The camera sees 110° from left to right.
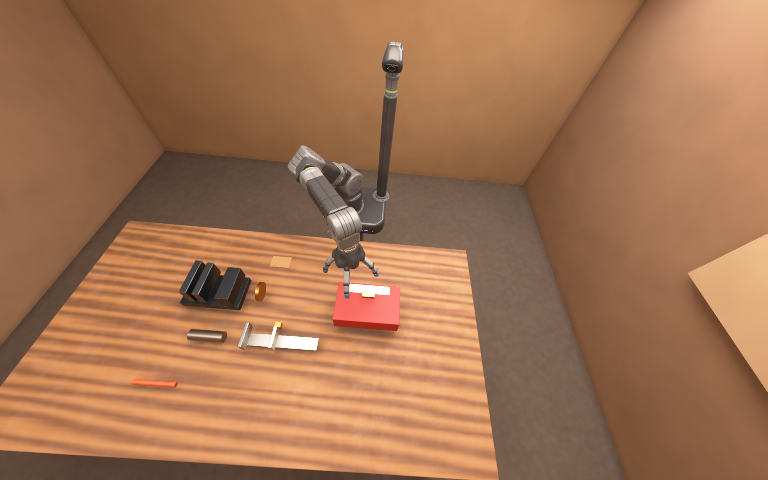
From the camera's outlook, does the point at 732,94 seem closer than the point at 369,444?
No

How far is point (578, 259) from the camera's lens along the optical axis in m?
2.008

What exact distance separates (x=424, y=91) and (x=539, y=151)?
4.069 feet

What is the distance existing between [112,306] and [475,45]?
2.468 metres

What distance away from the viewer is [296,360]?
99.0 centimetres

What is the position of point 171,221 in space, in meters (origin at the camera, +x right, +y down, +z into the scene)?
(-1.771, -0.154, 2.285)

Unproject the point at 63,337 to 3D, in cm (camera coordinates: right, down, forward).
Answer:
(-114.1, 34.7, 97.5)

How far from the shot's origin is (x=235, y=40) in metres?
1.953

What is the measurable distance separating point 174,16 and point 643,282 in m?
3.363

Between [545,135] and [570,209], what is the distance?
29.07 inches

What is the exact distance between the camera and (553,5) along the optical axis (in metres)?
1.705

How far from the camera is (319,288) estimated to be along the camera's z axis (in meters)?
1.158

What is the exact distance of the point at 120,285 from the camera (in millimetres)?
1100

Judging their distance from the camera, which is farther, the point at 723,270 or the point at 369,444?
the point at 723,270

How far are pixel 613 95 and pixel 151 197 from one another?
12.053 feet

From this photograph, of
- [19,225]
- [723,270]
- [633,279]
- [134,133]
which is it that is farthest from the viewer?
[134,133]

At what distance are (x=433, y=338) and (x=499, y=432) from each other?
102.8 cm

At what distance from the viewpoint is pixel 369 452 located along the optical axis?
85.4 cm

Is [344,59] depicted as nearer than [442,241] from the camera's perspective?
Yes

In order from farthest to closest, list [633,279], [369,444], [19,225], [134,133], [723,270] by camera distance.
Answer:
[134,133] > [19,225] > [633,279] > [723,270] > [369,444]

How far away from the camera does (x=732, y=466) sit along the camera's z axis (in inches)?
42.89

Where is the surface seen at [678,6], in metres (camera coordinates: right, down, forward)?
(1.565, -1.241, 1.456)

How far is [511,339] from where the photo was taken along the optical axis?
1.926m
